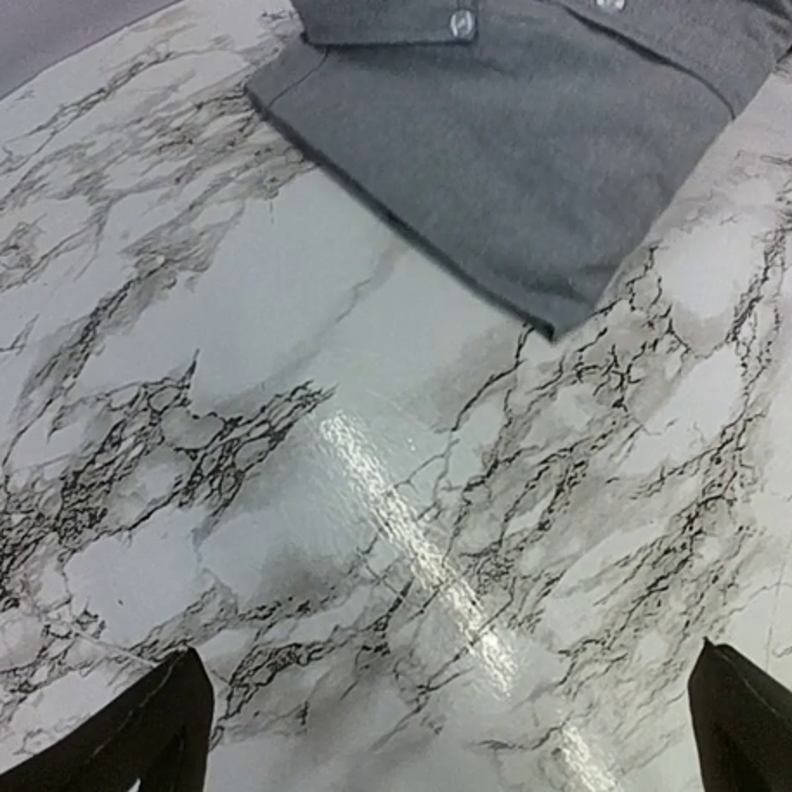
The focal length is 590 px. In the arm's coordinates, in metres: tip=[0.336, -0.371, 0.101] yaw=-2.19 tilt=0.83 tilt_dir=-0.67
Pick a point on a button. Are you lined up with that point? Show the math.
Button: pixel (463, 21)
Going straight down, the gripper lands at: (438, 660)
Error right in the image ≈ 0.010 m
Error up in the image ≈ 0.241 m
Image right, in the arm's axes = (cos(yaw), sin(yaw)) = (cos(-2.19), sin(-2.19)) = (-0.580, -0.814)
Image up, in the arm's axes = (-sin(yaw), cos(yaw)) = (0.814, -0.580)
Move = error right * image right + error up * image up = 0.010 * (-0.580, -0.814) + 0.241 * (0.814, -0.580) = (0.190, -0.148) m
Goal = tip + move = (0.336, -0.371) + (0.190, -0.148) = (0.526, -0.519) m
Length of the move = sqrt(0.190^2 + (-0.148)^2) = 0.241 m
Lined up (within 0.02 m)? 0.241 >= 0.02, so no
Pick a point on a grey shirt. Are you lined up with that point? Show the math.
Grey shirt: pixel (522, 108)
Going straight down, the gripper lands at: (438, 660)
Error right in the image ≈ 0.034 m
Error up in the image ≈ 0.204 m
Image right, in the arm's axes = (cos(yaw), sin(yaw)) = (cos(-2.19), sin(-2.19)) = (-0.580, -0.814)
Image up, in the arm's axes = (-sin(yaw), cos(yaw)) = (0.814, -0.580)
Move = error right * image right + error up * image up = 0.034 * (-0.580, -0.814) + 0.204 * (0.814, -0.580) = (0.146, -0.146) m
Goal = tip + move = (0.336, -0.371) + (0.146, -0.146) = (0.482, -0.517) m
Length of the move = sqrt(0.146^2 + (-0.146)^2) = 0.206 m
Lined up (within 0.02 m)? 0.206 >= 0.02, so no
